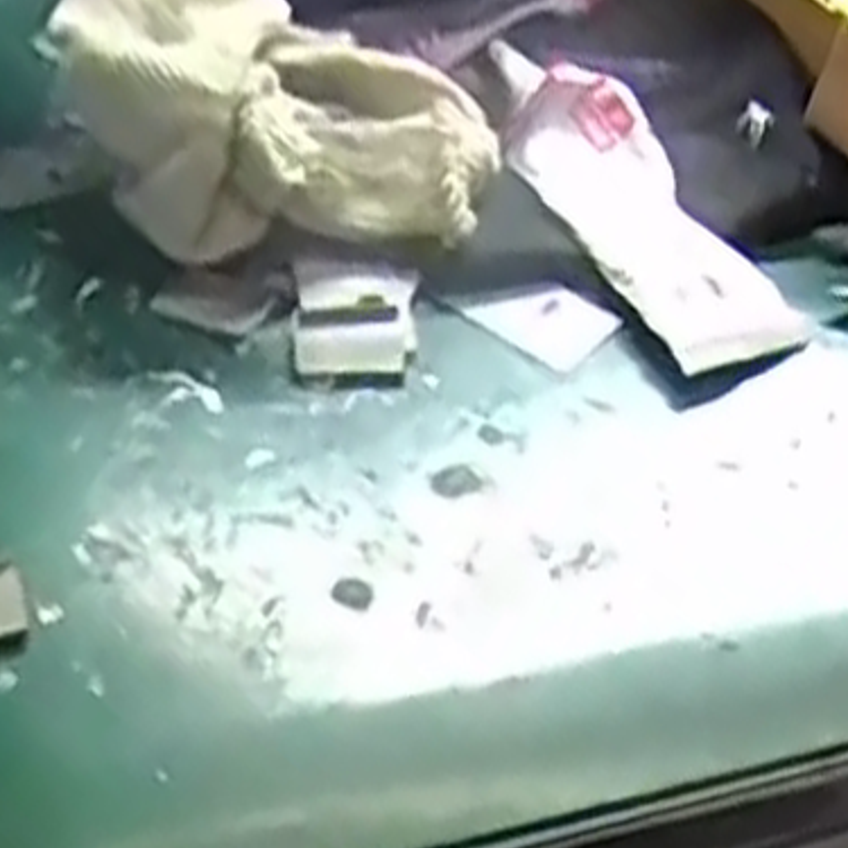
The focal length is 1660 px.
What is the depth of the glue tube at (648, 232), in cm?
40.4
